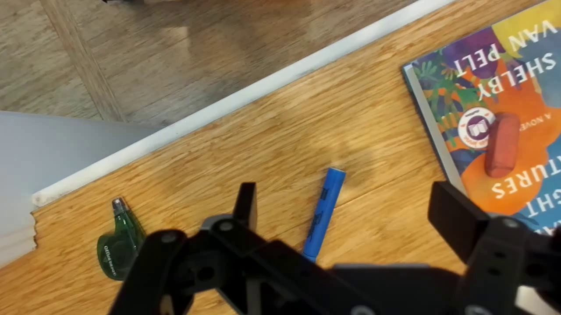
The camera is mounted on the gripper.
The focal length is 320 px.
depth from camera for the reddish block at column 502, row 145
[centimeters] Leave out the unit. 28.7
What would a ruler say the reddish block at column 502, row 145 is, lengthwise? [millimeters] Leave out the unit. 58
